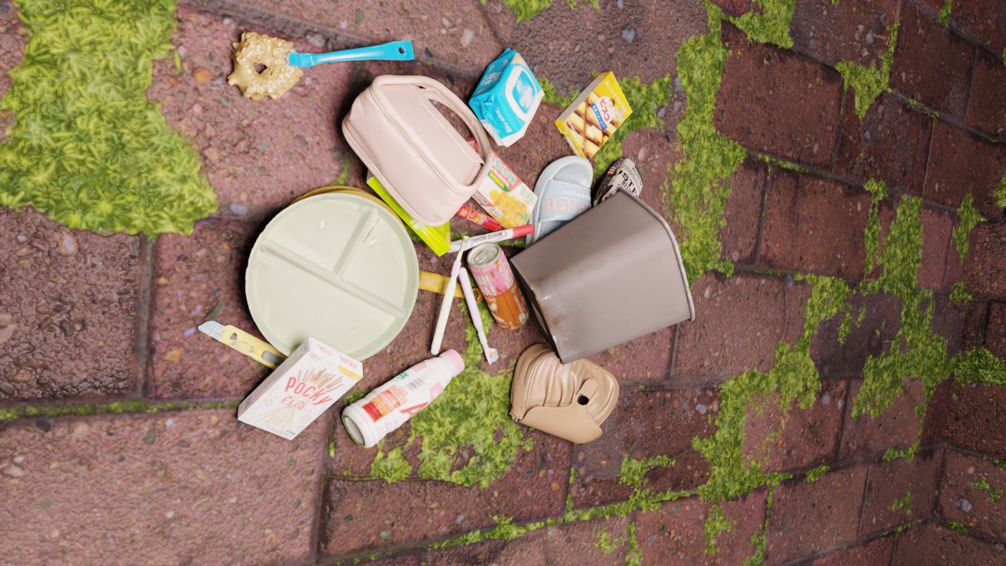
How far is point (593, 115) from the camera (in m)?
1.228
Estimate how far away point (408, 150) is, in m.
0.948
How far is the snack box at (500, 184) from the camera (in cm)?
113.2
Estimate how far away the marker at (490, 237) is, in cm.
112.3
